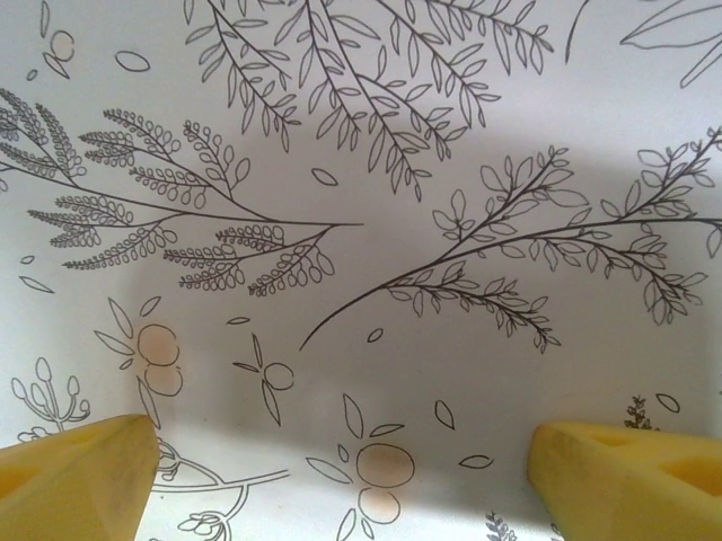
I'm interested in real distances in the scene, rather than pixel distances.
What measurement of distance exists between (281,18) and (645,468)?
0.331ft

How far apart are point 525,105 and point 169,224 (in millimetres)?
76

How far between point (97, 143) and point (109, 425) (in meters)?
0.059

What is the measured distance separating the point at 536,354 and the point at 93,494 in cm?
8.1

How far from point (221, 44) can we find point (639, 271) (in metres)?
0.092

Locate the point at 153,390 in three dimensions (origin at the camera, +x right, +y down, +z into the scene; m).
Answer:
(-0.050, 0.028, 0.103)

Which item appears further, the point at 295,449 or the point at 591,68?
the point at 295,449

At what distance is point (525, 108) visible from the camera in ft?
0.263

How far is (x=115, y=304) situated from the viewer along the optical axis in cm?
10.1

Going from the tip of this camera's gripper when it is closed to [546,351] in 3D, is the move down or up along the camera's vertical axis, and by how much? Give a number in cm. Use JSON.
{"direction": "up", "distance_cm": 1.9}

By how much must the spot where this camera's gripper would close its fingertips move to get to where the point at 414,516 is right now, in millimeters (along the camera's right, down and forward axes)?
(9, 20, 3)

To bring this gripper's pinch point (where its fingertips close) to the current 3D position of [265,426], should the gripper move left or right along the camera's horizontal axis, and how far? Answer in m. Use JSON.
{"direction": "left", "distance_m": 0.024}

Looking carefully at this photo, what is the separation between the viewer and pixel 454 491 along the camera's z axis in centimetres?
9.4

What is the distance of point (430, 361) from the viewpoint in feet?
0.298

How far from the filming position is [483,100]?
0.081 metres

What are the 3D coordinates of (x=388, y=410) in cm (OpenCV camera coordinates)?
(0.5, 3.0, 9.4)

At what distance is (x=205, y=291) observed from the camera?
3.80 inches

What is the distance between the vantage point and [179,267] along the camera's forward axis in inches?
3.80

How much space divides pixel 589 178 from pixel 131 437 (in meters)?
0.097

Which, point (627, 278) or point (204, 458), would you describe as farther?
point (204, 458)

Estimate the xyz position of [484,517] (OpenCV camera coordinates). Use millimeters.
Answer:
(26, 53, 94)

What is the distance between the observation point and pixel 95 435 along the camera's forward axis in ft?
0.249

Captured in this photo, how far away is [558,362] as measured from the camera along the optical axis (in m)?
0.086

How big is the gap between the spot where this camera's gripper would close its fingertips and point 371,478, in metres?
0.012
